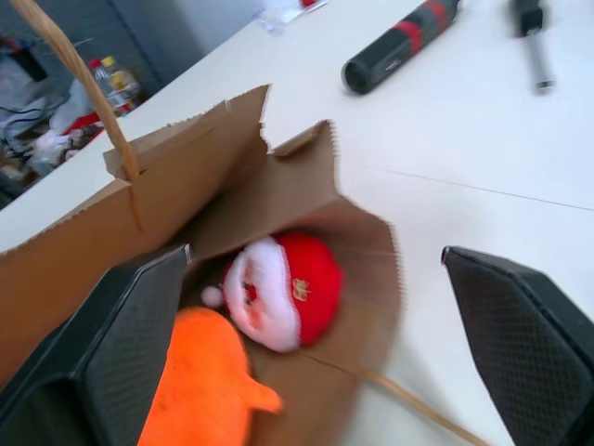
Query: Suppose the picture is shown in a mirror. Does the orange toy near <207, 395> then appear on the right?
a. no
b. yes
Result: b. yes
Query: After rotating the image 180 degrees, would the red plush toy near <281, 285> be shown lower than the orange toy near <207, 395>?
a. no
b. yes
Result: b. yes
